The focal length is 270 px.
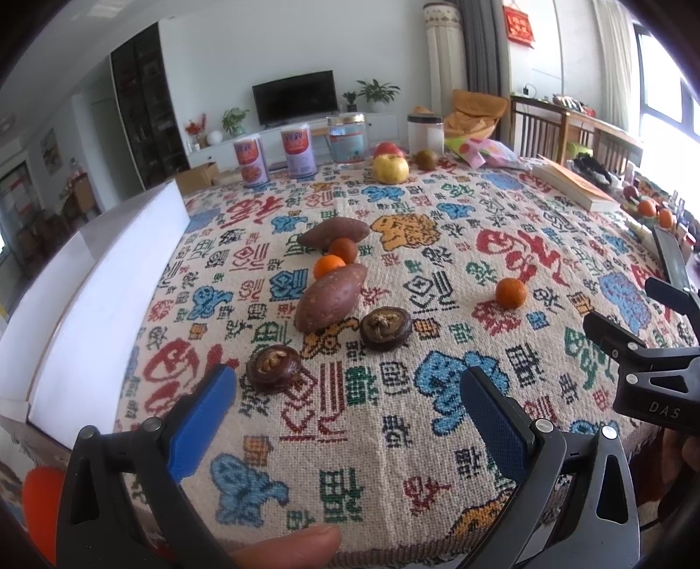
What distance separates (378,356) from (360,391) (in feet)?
0.11

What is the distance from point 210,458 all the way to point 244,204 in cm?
46.5

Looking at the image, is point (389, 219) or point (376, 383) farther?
point (389, 219)

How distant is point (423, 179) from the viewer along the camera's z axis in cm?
48.9

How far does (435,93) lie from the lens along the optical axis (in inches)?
85.53

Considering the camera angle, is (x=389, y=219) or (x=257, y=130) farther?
(x=257, y=130)

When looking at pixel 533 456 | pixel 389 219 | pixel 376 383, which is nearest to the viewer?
pixel 533 456

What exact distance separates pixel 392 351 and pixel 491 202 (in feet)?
1.10

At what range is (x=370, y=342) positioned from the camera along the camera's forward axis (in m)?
0.21

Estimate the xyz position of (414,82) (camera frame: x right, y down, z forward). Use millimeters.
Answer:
(740, -2271, 2248)

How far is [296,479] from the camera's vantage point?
14.3 cm

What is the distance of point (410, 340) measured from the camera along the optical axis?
0.22 metres

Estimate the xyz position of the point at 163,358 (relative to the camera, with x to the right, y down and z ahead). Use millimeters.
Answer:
(-191, 72, 229)

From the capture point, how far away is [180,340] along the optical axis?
0.807 ft

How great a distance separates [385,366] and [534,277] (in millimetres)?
202

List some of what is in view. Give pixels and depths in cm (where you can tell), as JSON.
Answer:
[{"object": "white container", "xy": [425, 131], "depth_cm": 50.7}, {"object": "white box", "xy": [88, 315]}, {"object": "jar", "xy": [346, 138], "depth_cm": 51.9}]

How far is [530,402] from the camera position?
15.6cm

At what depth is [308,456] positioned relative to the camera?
156 millimetres
